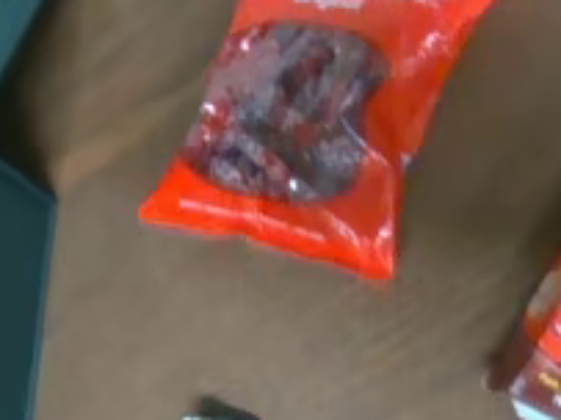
i need the depth for the spot at pixel <261, 277> Close to 379mm.
farther from camera: the spot at pixel <379, 122> than the spot at pixel <114, 122>? No
Can you measure the spot at pixel <379, 122> to the spot at pixel <114, 122>? I get 129mm.
Can you tell how far the spot at pixel <520, 87> is from the camera? The spot at pixel <520, 87> sits about 381mm away.
